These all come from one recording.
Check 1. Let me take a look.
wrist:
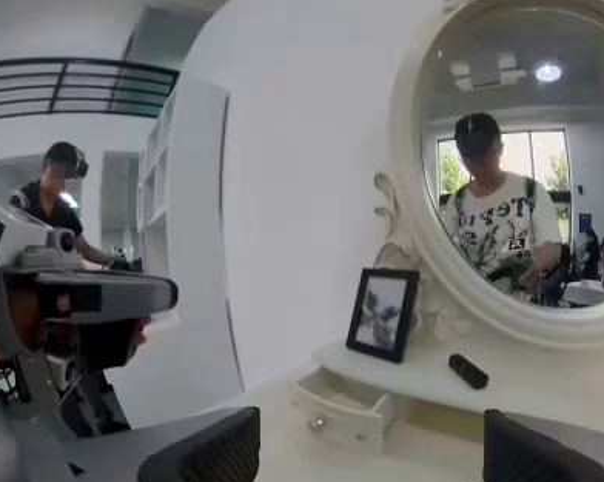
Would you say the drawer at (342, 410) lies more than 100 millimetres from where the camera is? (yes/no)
Yes

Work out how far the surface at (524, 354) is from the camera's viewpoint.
210 millimetres.

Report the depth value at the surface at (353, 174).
The camera is 542 millimetres from the surface at (353, 174).

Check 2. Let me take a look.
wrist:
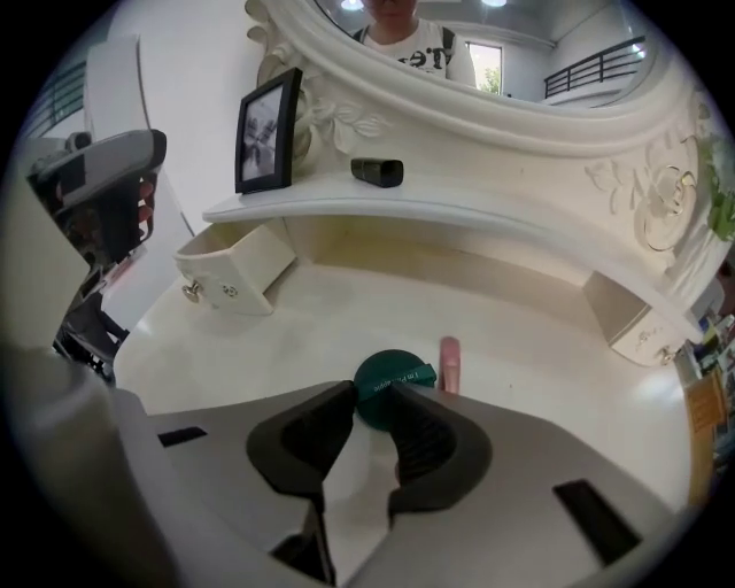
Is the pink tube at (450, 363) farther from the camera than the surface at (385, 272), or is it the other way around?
My answer is the surface at (385, 272).

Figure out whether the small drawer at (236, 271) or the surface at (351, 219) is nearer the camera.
Should be the small drawer at (236, 271).

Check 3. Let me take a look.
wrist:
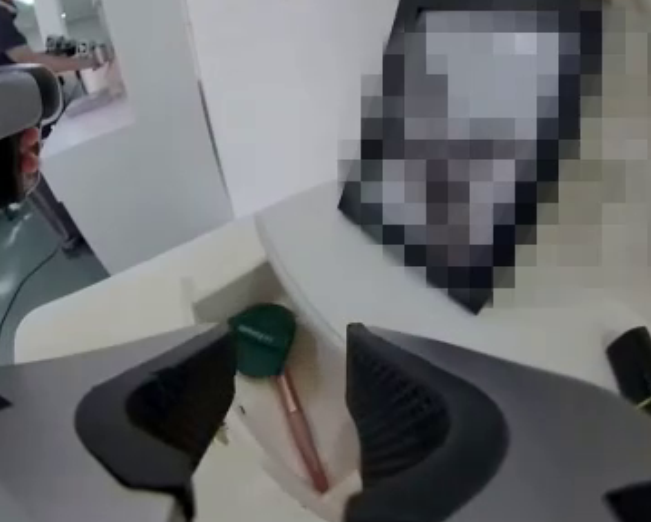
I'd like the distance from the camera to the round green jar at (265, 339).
It's roughly 199 millimetres from the lens.

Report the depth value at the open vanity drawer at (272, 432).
Around 183 millimetres.

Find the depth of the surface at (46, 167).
594 millimetres, roughly.

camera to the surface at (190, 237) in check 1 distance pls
Somewhere near 1074 millimetres.

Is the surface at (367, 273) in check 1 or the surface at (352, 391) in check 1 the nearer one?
Looks like the surface at (352, 391) in check 1.

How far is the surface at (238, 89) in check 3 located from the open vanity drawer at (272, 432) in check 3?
635 millimetres

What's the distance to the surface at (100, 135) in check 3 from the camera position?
Looks like 647 millimetres.

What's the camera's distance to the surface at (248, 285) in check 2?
Roughly 135 millimetres from the viewpoint.

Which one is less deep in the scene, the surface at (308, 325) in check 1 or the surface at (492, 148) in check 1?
The surface at (492, 148) in check 1 is nearer the lens.

